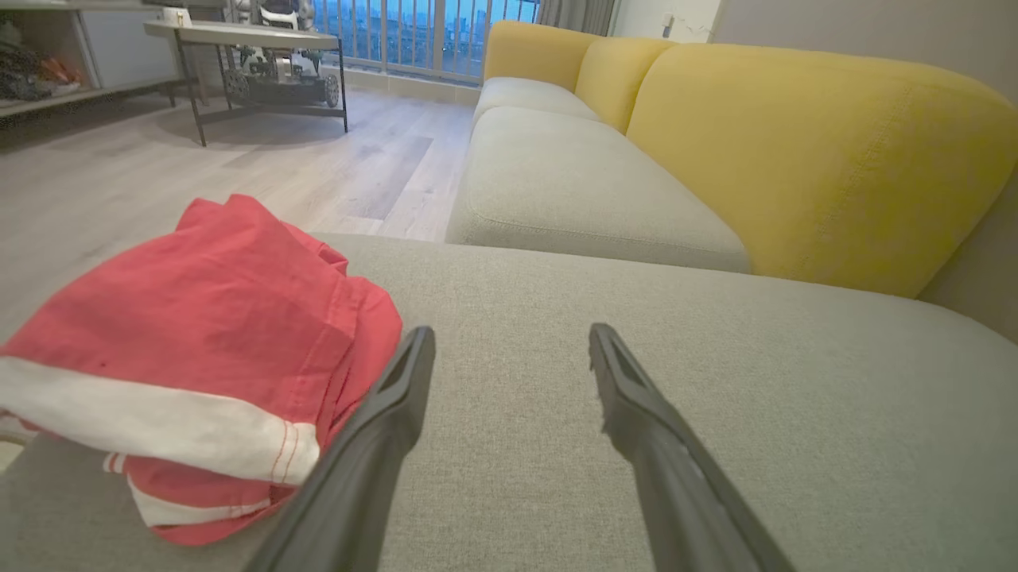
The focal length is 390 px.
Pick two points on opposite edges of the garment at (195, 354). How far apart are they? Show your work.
Actual size ≈ 17.6 cm
Edge pixels: (108, 470), (293, 226)
Size in pixels = sqrt((293 - 108)^2 + (470 - 226)^2) = 306 px
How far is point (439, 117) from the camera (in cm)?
284.6
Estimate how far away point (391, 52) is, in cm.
348.2
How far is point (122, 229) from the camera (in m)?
1.075
